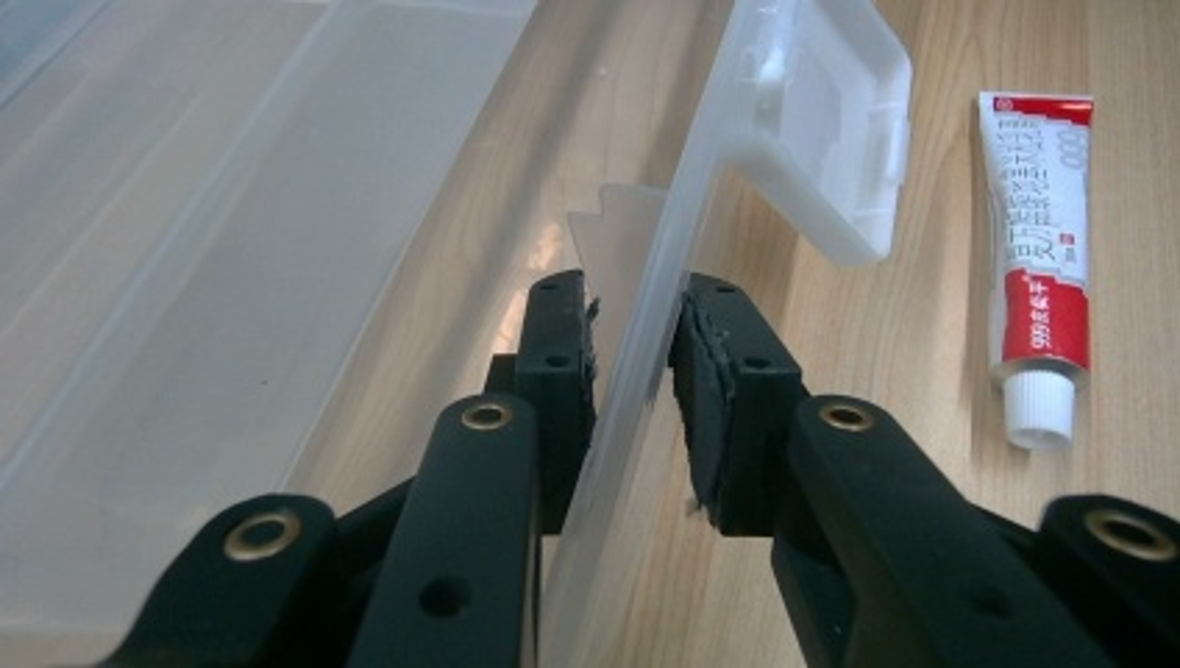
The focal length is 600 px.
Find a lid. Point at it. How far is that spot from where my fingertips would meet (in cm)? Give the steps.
Where the fingertips would meet: at (645, 368), depth: about 11.2 cm
Lid: at (1039, 391), depth: about 15.0 cm
Forward = object depth - fingertip depth = 15.0 - 11.2 = 3.8 cm
Right of the fingertips: about 10.3 cm
Down from the fingertips: about 0.8 cm
Total distance = sqrt(forward^2 + right^2 + down^2) = sqrt(3.8^2 + 10.3^2 + 0.8^2) = 11.0 cm
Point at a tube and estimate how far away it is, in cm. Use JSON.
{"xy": [1033, 126], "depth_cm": 19.4}
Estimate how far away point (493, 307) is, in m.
0.201
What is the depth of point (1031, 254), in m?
0.167
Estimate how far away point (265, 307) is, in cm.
21.0
